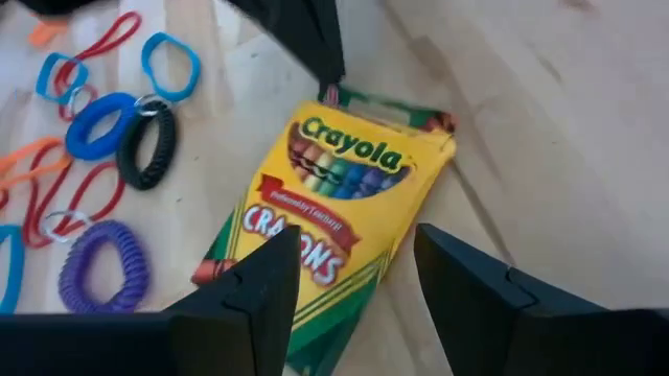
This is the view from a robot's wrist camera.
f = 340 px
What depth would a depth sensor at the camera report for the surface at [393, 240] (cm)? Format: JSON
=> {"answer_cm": 12.0}
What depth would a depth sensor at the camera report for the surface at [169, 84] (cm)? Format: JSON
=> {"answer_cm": 22.5}
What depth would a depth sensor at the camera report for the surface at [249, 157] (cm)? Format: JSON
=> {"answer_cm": 17.8}
